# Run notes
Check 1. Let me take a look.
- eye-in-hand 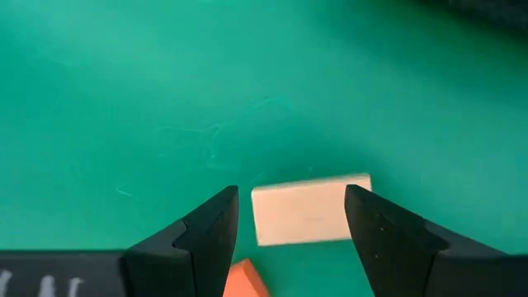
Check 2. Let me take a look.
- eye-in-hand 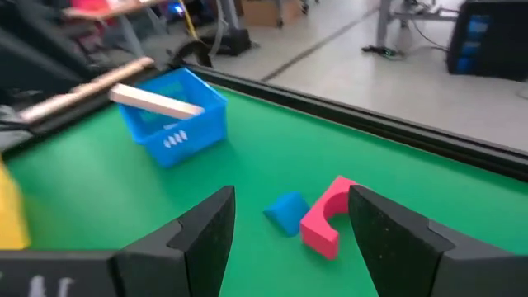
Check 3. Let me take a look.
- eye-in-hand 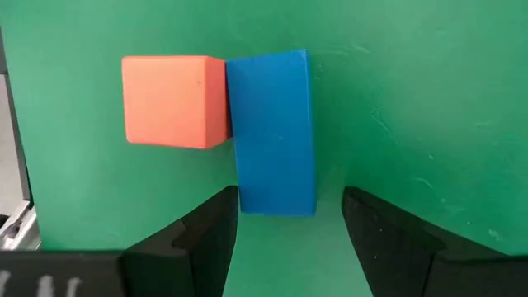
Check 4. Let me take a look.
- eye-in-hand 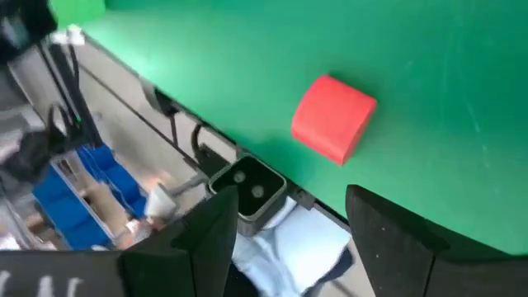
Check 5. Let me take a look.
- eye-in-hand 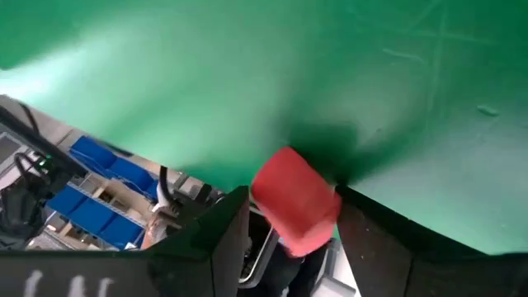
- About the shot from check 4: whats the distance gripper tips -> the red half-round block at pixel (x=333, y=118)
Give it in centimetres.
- 4.8 centimeters
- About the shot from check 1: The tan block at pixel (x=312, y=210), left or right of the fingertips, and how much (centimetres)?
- 1.3 centimeters right
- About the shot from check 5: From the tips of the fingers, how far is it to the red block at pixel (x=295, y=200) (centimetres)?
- 1.1 centimeters
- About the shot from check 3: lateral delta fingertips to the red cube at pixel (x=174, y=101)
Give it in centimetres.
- 3.9 centimeters left
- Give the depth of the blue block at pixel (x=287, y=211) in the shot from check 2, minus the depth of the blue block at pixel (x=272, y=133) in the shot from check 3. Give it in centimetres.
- 14.7 centimeters
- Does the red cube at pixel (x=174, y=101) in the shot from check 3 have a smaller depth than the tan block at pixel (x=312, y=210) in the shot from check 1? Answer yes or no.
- yes
